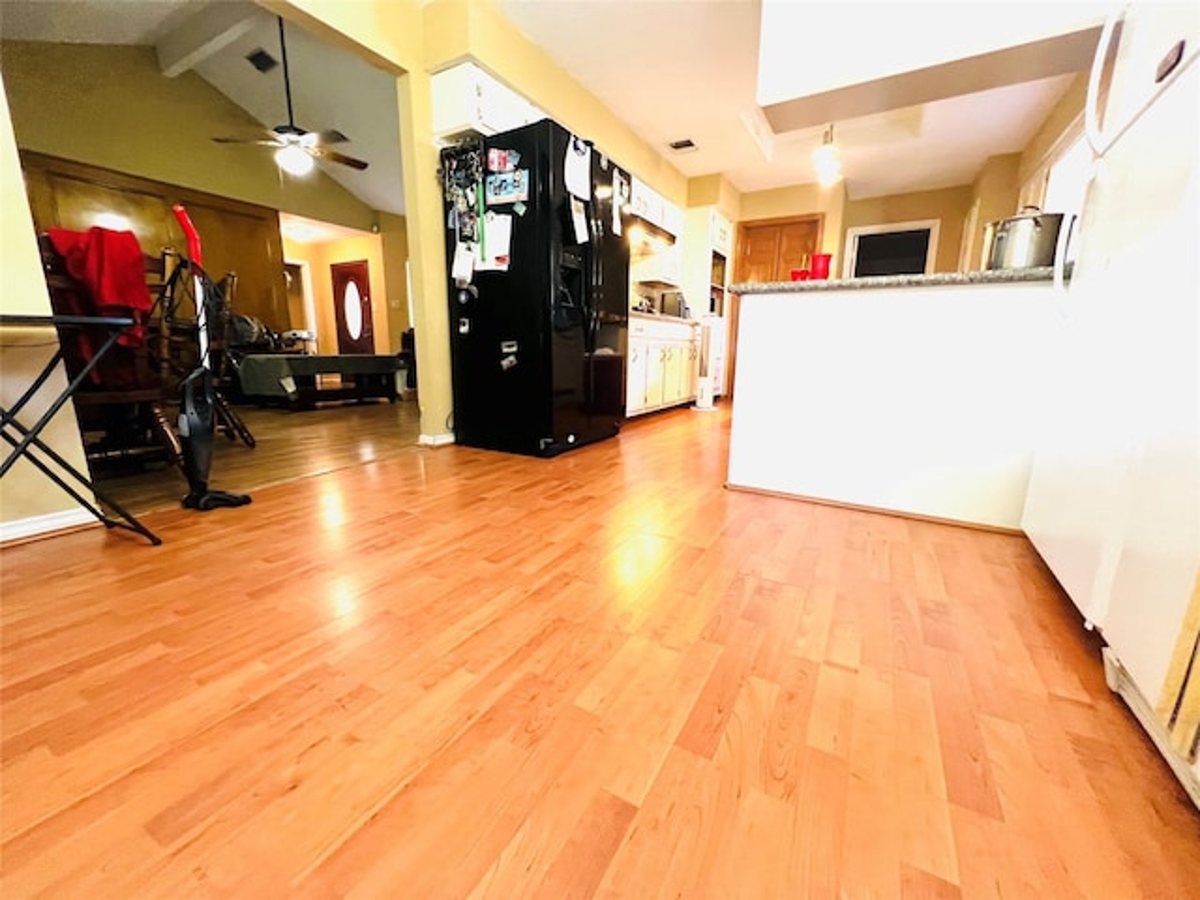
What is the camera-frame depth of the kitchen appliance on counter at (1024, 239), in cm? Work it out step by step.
Opposite edges: (988, 236), (1059, 236)
True size across the line of sight: about 25.2 cm
Size in the image = 1059 - 988 = 71 px
Focal length: about 470 px
Depth = focal length * true size / size in the image = 470 * 25.2 / 71 = 166.8 cm
